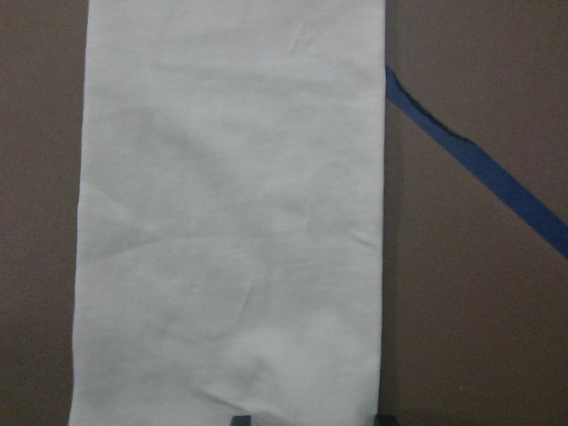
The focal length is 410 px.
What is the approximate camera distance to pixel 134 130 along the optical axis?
0.548 ft

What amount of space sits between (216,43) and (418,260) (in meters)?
0.12

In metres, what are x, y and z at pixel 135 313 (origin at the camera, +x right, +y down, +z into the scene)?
(-0.057, 0.037, 0.156)

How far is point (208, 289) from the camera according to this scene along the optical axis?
155mm

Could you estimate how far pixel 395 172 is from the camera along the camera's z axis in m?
0.17

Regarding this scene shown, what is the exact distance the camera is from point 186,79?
16.8 cm

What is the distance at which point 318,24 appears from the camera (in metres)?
0.17

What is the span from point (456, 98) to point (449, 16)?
0.121 feet

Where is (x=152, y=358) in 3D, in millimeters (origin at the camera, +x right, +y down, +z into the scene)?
(-50, 54, 156)

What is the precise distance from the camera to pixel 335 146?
16.2cm

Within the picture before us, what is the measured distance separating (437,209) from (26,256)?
0.558ft

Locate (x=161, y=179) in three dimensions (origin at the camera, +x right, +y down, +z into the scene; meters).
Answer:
(-0.048, -0.014, 0.162)

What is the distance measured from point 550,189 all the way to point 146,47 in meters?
0.17

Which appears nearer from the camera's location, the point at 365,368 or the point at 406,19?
the point at 365,368

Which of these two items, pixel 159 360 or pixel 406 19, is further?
pixel 406 19

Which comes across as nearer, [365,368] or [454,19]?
[365,368]

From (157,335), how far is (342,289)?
7.1cm

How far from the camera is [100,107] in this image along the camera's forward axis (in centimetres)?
17.2

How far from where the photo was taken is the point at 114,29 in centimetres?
17.4

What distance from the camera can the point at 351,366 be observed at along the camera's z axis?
152 millimetres

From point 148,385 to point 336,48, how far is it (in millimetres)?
152
